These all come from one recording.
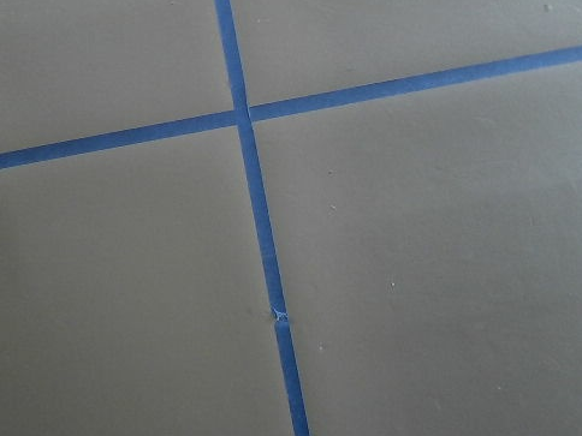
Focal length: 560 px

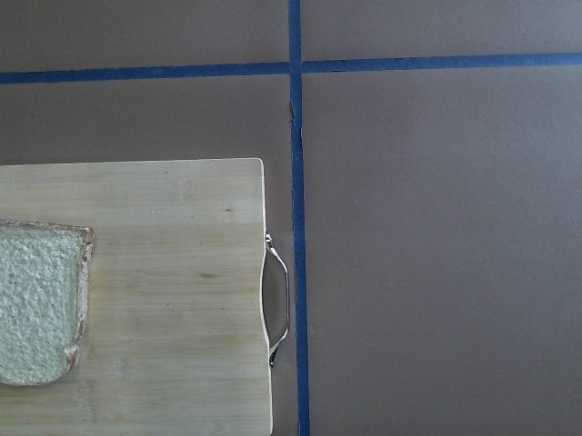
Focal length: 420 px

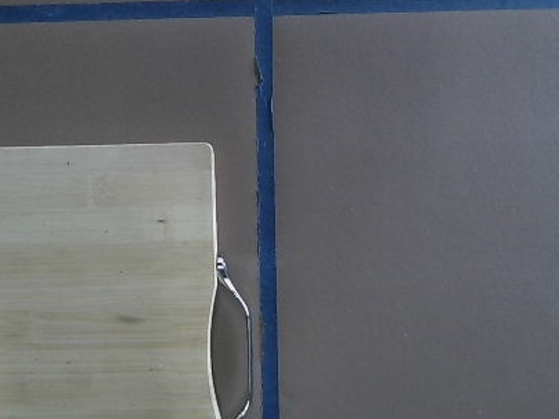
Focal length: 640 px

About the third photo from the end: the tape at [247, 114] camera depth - 36.5 cm
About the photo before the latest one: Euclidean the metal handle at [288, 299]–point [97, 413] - 19.0 cm
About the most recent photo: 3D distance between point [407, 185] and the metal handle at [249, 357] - 13.8 cm
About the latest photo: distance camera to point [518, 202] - 38.3 cm
